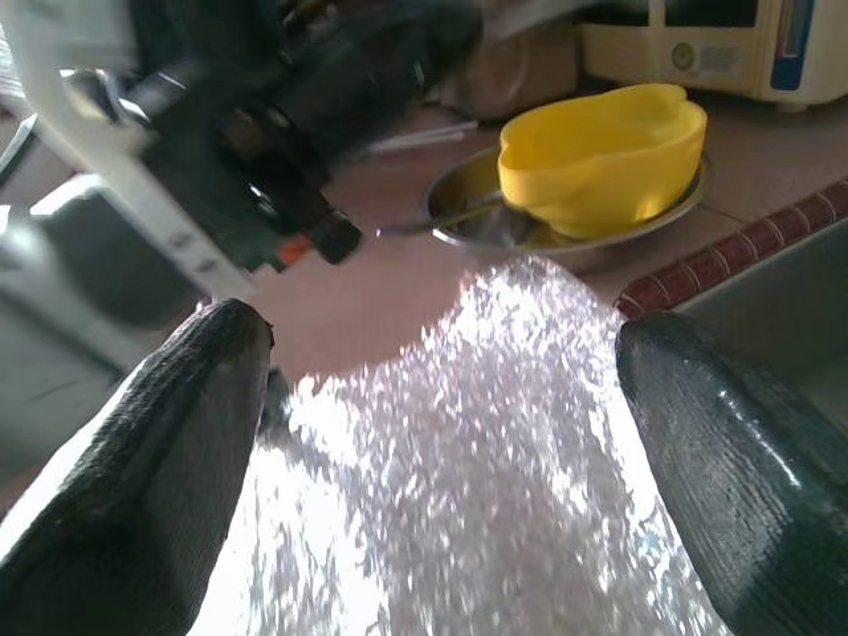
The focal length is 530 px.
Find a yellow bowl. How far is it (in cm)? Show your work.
Pixel: (596, 164)
Edges: (501, 186), (703, 142)
Apparent span = sqrt((703 - 501)**2 + (186 - 142)**2) = 207 px
Physical span ~ 10.3 cm
Depth = focal length * physical span / apparent span = 530 * 10.3 / 207 = 26.4 cm
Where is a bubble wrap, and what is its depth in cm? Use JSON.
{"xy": [460, 486], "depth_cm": 16.5}
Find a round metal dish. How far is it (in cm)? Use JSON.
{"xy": [469, 186], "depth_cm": 35.5}
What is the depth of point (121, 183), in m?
0.13
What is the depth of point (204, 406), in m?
0.07
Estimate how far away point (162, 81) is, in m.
0.14
